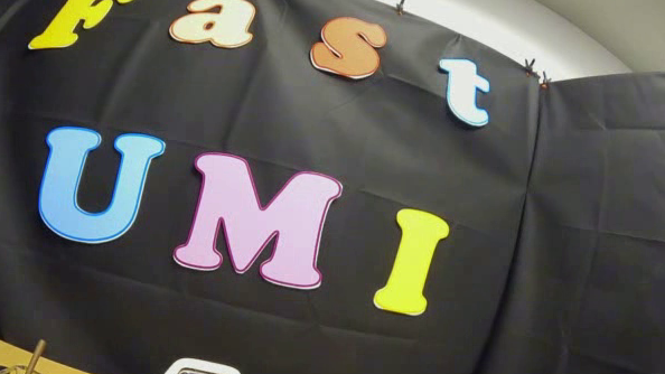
Is pixel (89, 280) farther from the camera than pixel (119, 76), or is it the other way around?
Answer: pixel (119, 76)
Could you estimate how far pixel (328, 67) is from the camera?
Answer: 100.5 cm
How far does pixel (600, 315) lie from the point of view of this shot?
Answer: 73.5 cm
Find the depth of pixel (260, 77).
Answer: 94.2 cm
closer to camera: pixel (254, 364) or pixel (391, 174)?
Answer: pixel (254, 364)
